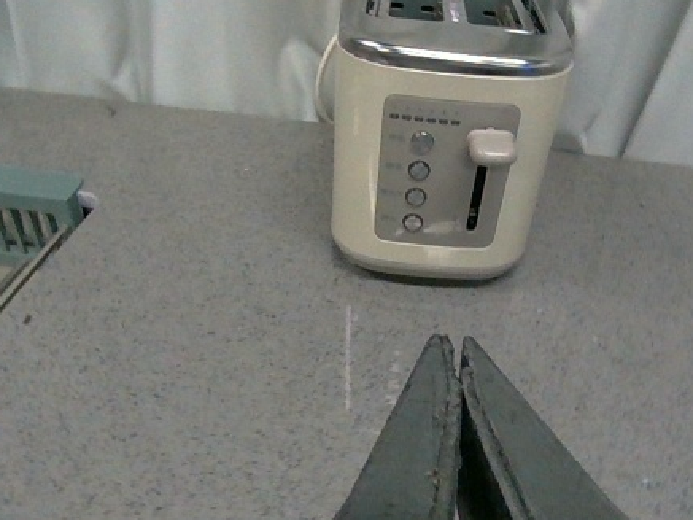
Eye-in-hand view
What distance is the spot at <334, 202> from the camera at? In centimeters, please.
46.1 cm.
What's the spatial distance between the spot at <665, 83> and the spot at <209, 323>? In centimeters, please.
47.5 cm.
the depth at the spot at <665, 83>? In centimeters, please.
58.5 cm.
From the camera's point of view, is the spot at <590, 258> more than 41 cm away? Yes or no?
Yes.
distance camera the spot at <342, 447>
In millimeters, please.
364 mm.
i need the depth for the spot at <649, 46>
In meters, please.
0.586 m.
